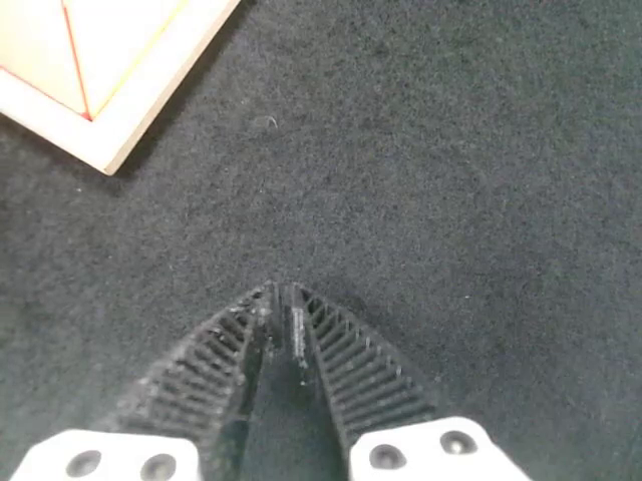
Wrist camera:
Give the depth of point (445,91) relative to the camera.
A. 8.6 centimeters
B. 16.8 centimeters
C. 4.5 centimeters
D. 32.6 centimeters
B
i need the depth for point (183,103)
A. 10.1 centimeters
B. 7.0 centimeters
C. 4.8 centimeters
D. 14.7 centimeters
D
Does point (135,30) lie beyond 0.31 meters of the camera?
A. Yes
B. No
B
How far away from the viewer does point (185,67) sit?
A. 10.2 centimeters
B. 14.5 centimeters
B
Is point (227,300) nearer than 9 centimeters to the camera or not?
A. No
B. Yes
A
